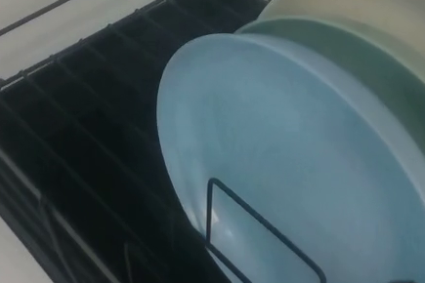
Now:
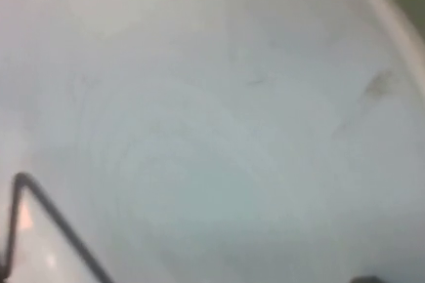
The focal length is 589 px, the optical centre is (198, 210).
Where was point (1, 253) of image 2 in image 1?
[202, 230]
